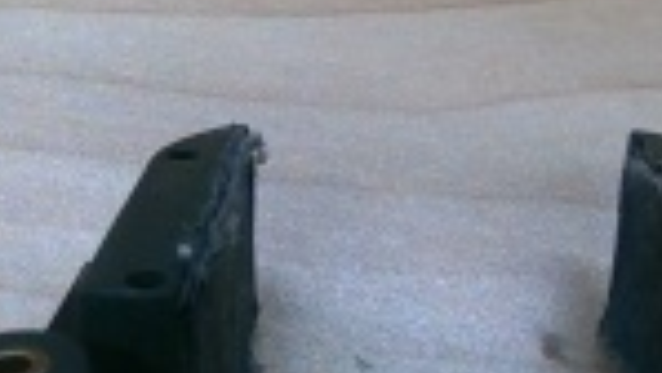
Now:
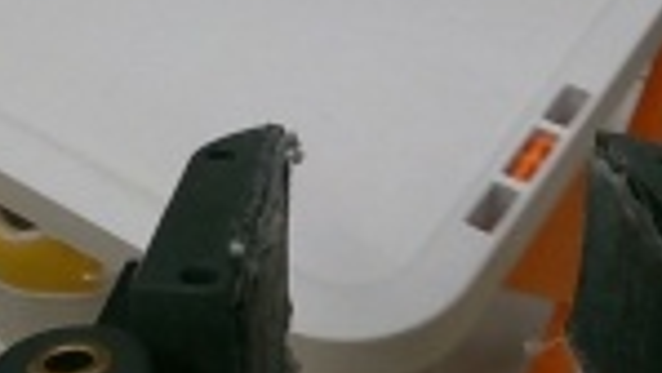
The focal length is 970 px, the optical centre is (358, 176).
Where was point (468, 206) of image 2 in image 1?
moved
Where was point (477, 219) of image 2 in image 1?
moved
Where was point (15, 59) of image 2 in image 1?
out of view
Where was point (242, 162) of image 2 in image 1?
on the gripper
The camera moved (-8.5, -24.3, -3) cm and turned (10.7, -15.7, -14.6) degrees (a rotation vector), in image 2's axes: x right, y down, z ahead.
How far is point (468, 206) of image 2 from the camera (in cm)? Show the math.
In image 1: it moved, so can't triangulate
Estimated depth: about 15.3 cm
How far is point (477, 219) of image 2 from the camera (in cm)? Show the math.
In image 1: it moved, so can't triangulate
Estimated depth: about 15.5 cm
